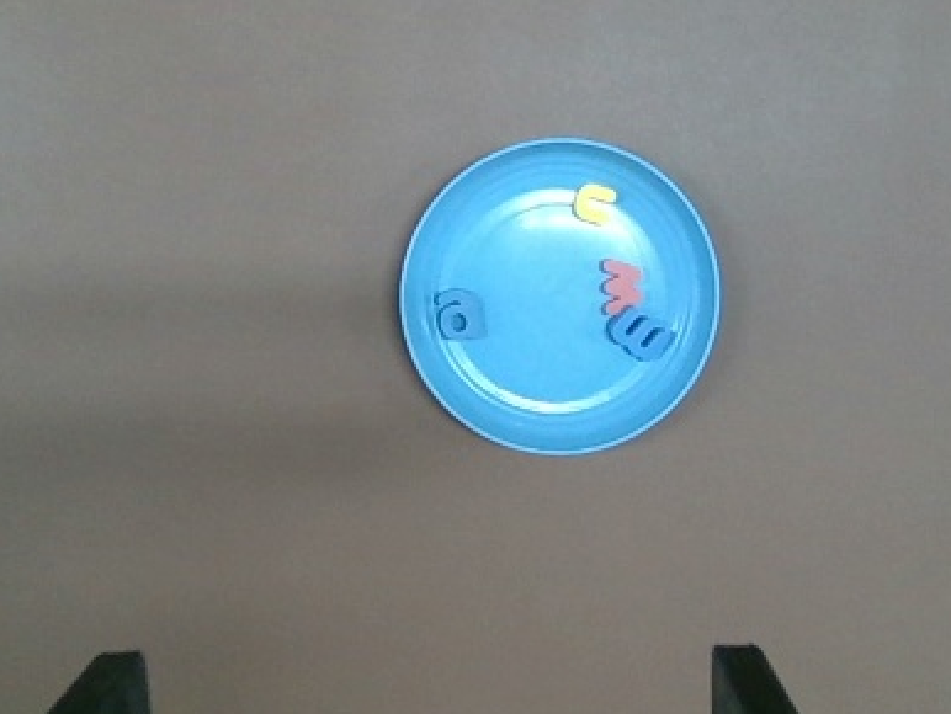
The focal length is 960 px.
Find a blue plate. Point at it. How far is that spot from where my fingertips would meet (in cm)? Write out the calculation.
Where the fingertips would meet: pixel (432, 661), depth ≈ 16.4 cm
Blue plate: pixel (558, 304), depth ≈ 60.9 cm
Ahead = object depth − fingertip depth = 60.9 − 16.4 = 44.5 cm
Right of the fingertips ≈ 5.0 cm
Down from the fingertips ≈ -6.6 cm
Distance = √(ahead² + right² + down²) = √(44.5² + 5.0² + (-6.6)²) = 45.3 cm
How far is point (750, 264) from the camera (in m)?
0.610
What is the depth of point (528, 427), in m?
0.609
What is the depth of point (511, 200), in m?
0.598
